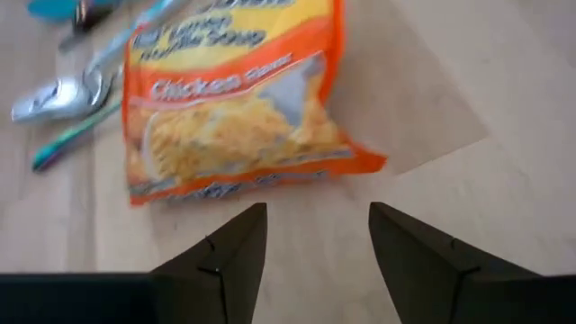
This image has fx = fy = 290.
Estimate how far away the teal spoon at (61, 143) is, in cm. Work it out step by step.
Actual span: about 8.2 cm
Edge pixels: (32, 167), (111, 104)
Span in pixels = sqrt((111 - 32)^2 + (167 - 104)^2) = 101 px
Depth = focal length * actual span / span in pixels = 290 * 8.2 / 101 = 23.5 cm
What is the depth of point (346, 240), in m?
0.140
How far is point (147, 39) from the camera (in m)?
0.159
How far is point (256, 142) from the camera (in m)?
0.129
